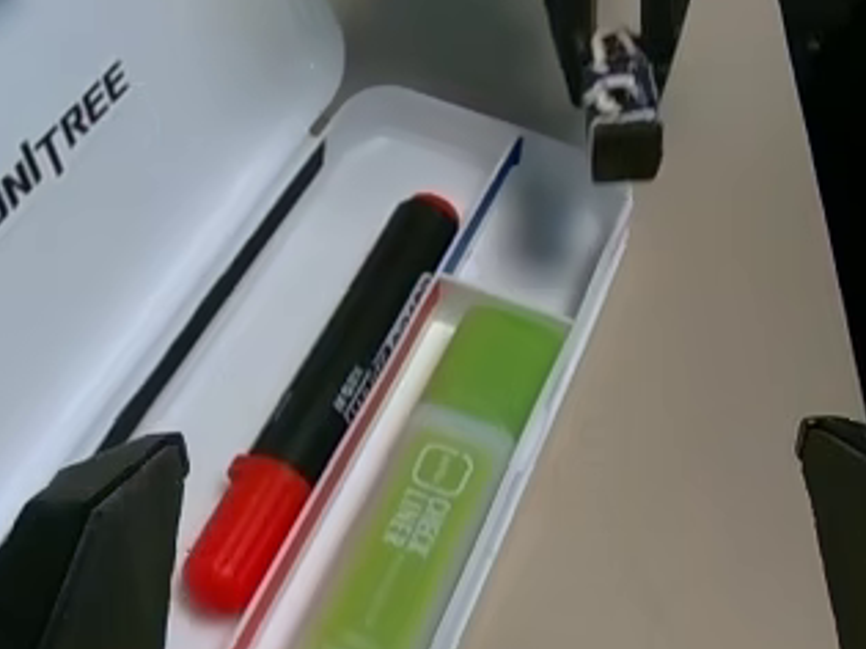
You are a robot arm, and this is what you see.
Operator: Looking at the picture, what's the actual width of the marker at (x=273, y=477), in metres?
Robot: 0.017 metres
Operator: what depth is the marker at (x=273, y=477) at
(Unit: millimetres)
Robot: 233 millimetres
